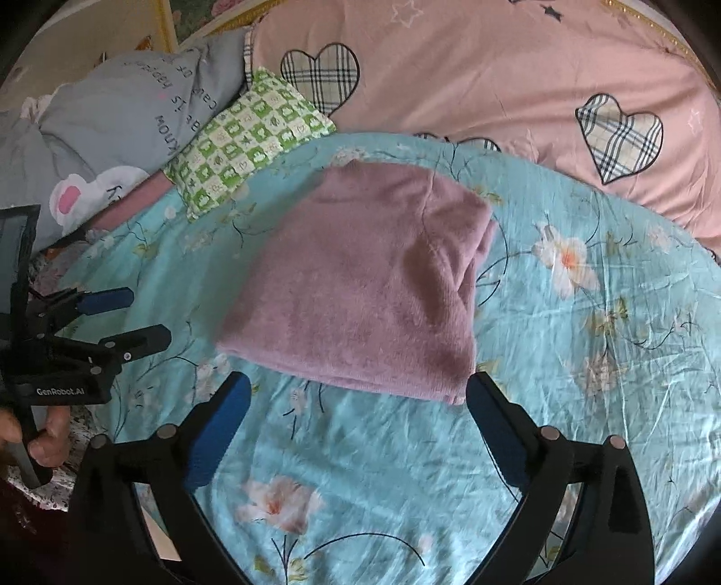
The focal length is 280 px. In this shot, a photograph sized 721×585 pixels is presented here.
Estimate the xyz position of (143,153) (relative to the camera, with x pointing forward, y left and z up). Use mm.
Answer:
(353, 409, 277)

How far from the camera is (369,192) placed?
1.192 feet

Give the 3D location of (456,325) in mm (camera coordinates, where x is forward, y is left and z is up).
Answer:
(193, -72, -20)

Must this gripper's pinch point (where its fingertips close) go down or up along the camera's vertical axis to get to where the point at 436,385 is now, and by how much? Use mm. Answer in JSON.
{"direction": "down", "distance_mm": 27}

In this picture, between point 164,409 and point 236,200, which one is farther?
point 236,200

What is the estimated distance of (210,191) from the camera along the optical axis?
0.466 m

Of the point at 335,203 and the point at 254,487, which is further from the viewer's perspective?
the point at 335,203

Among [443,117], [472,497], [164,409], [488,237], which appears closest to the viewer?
[472,497]

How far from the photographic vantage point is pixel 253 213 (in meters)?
0.431

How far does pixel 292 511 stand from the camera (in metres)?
0.161

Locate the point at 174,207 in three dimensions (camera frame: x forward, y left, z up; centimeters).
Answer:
(48.1, 39.9, 19.6)

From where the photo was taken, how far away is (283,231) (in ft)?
0.978

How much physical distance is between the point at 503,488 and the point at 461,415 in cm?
7.7

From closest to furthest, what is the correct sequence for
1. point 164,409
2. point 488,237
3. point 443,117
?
point 164,409 < point 488,237 < point 443,117

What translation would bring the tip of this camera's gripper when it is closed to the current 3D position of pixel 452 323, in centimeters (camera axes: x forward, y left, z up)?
(6.5, -6.8, 1.7)

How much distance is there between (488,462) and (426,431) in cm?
6.0

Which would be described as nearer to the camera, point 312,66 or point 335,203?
point 335,203

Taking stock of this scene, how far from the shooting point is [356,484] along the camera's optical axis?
0.174 metres

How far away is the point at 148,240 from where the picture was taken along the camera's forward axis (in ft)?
1.384

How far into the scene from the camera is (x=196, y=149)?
45.7 cm

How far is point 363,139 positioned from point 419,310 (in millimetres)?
425

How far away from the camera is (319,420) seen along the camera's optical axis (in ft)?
0.700

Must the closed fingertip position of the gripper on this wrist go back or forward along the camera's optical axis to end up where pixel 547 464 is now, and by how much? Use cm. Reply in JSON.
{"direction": "back", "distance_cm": 7.9}

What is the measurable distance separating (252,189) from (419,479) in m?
0.512

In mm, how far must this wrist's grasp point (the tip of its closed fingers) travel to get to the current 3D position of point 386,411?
105

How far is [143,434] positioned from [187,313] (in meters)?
0.169

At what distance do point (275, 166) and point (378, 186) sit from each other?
24.9 centimetres
